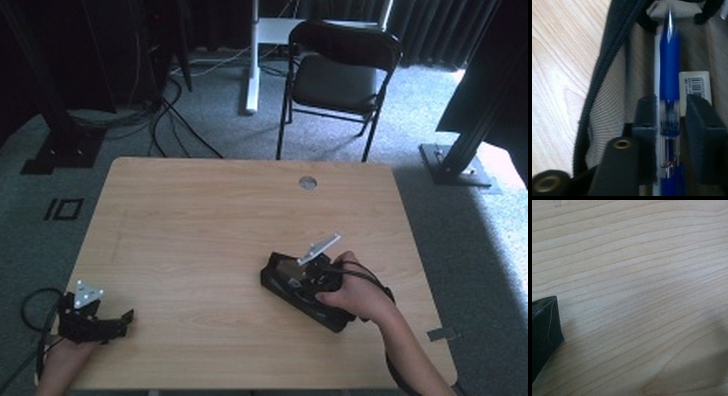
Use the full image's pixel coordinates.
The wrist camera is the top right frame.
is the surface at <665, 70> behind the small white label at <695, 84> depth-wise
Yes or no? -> no
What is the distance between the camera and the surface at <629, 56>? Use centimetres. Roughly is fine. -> roughly 17cm
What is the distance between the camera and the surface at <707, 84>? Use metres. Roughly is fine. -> roughly 0.14m
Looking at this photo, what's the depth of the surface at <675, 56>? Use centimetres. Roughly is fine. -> roughly 12cm
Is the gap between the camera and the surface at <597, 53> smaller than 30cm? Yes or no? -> yes
